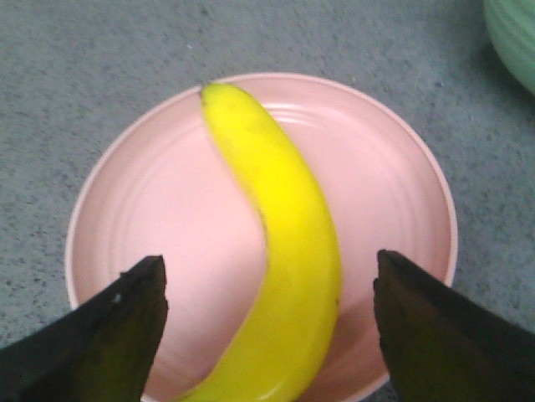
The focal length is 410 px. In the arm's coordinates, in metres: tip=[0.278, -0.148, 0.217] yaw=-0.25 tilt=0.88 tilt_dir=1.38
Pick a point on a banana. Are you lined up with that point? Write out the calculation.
Banana: at (288, 243)
Spot straight below the gripper: (271, 336)
Offset right in the image ≈ 0.008 m
Offset up in the image ≈ 0.039 m
Image right, in the arm's axes = (cos(yaw), sin(yaw)) = (cos(-0.25), sin(-0.25)) = (0.969, -0.247)
Image up, in the arm's axes = (-sin(yaw), cos(yaw)) = (0.247, 0.969)
Move = offset right · image right + offset up · image up = 0.008 · (0.969, -0.247) + 0.039 · (0.247, 0.969) = (0.017, 0.036) m
New position = tip + move = (0.278, -0.148) + (0.017, 0.036) = (0.295, -0.112) m
Distance to move = √(0.017² + 0.036²) = 0.040 m
Lined up (within 0.02 m)? 0.040 ≥ 0.02, so no
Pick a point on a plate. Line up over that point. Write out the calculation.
Plate: at (160, 210)
Spot straight below the gripper: (271, 336)
Offset right in the image ≈ -0.069 m
Offset up in the image ≈ 0.078 m
Image right, in the arm's axes = (cos(yaw), sin(yaw)) = (cos(-0.25), sin(-0.25)) = (0.969, -0.247)
Image up, in the arm's axes = (-sin(yaw), cos(yaw)) = (0.247, 0.969)
Move = offset right · image right + offset up · image up = -0.069 · (0.969, -0.247) + 0.078 · (0.247, 0.969) = (-0.048, 0.093) m
New position = tip + move = (0.278, -0.148) + (-0.048, 0.093) = (0.230, -0.055) m
Distance to move = √((-0.048)² + 0.093²) = 0.105 m
Already lined up (within 0.02 m)? 0.105 ≥ 0.02, so no
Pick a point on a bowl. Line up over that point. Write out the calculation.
Bowl: at (514, 34)
Spot straight below the gripper: (271, 336)
Offset right in the image ≈ 0.130 m
Offset up in the image ≈ 0.155 m
Image right, in the arm's axes = (cos(yaw), sin(yaw)) = (cos(-0.25), sin(-0.25)) = (0.969, -0.247)
Image up, in the arm's axes = (-sin(yaw), cos(yaw)) = (0.247, 0.969)
Move = offset right · image right + offset up · image up = 0.130 · (0.969, -0.247) + 0.155 · (0.247, 0.969) = (0.164, 0.118) m
New position = tip + move = (0.278, -0.148) + (0.164, 0.118) = (0.442, -0.030) m
Distance to move = √(0.164² + 0.118²) = 0.202 m
Already lined up (within 0.02 m)? 0.202 ≥ 0.02, so no
